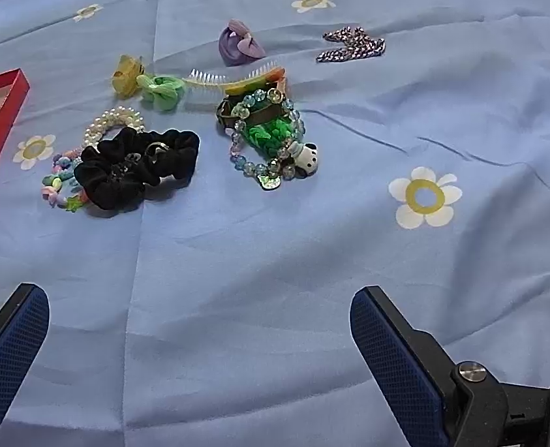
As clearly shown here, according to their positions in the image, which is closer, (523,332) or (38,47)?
(523,332)

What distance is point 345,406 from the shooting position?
17.1 centimetres

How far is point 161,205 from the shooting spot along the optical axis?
0.853 feet

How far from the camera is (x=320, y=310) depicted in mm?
201

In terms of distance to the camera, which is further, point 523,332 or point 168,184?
point 168,184

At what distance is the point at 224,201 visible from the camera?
0.258 meters

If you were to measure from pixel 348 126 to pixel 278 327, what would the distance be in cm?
16.1

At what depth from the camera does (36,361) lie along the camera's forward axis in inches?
7.44

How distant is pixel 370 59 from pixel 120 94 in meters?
0.240

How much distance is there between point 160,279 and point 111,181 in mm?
85

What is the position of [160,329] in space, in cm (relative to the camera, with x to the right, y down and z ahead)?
(-5.8, 5.6, 19.8)

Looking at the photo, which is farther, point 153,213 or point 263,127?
point 263,127

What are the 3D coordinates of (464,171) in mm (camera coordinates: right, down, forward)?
(126, -30, 242)

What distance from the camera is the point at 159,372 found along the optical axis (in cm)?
18.4

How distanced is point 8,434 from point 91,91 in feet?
1.083

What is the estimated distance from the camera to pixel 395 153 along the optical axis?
263 mm

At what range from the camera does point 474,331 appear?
0.187m

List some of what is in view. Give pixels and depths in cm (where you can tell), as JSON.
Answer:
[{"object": "purple tie", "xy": [239, 44]}, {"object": "panda charm", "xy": [305, 159], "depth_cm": 25.9}, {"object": "sparkly bow clip", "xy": [353, 46], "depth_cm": 35.9}, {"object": "black scrunchie", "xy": [139, 163], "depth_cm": 25.6}]
